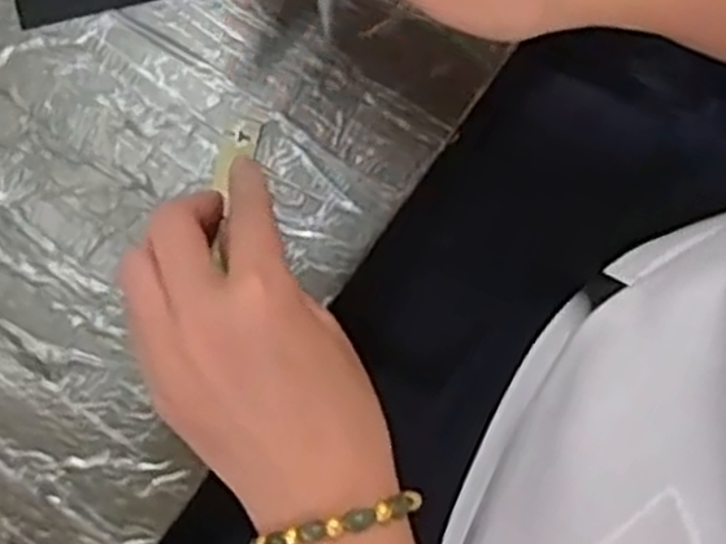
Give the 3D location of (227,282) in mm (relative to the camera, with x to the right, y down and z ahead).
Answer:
(-46, 3, 318)

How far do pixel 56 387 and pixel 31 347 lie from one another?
0.02 m

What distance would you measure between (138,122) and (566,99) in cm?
22.1

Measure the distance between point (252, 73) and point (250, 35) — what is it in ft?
0.06

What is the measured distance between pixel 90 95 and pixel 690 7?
230mm

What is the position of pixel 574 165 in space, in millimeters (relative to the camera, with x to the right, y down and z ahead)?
(103, -54, 485)

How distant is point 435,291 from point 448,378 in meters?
0.05

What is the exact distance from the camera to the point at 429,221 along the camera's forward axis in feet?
1.65

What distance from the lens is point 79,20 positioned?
1.251 feet

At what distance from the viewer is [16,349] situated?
36.3 centimetres

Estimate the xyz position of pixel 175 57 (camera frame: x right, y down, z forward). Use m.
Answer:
(-0.080, -0.091, 0.388)

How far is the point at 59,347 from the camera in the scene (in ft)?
1.20

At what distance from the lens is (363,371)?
0.35 m

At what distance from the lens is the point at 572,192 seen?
48.6cm

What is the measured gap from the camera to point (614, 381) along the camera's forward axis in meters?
0.34

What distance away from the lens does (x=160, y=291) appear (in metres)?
0.32

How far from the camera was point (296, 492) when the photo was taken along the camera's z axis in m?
0.32
